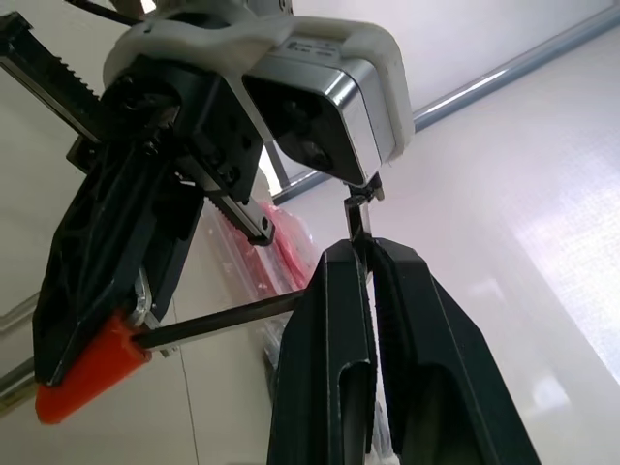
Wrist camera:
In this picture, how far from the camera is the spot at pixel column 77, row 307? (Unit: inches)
The camera is 3.7 inches from the spot at pixel column 77, row 307.

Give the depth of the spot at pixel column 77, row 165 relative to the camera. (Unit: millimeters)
Maybe 127 millimeters.

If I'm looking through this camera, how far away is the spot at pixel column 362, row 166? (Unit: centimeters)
About 11.6 centimeters.

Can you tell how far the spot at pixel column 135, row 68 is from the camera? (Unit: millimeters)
Roughly 120 millimeters.

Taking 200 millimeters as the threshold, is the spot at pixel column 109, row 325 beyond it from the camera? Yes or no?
No.

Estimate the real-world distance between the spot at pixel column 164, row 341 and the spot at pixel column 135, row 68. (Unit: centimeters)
It's about 8.5 centimeters.

